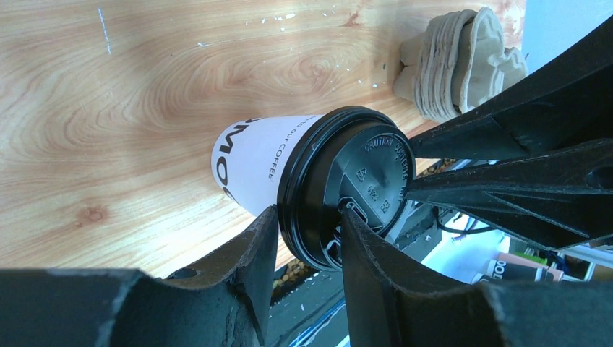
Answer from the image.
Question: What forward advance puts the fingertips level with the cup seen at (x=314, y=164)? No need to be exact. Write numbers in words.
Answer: one centimetre

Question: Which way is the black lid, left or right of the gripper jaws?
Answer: right

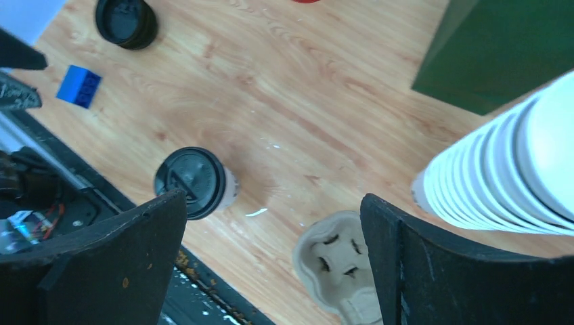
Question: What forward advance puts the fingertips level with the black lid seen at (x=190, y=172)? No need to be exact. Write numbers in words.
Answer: thirteen centimetres

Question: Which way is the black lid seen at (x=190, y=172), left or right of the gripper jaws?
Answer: left

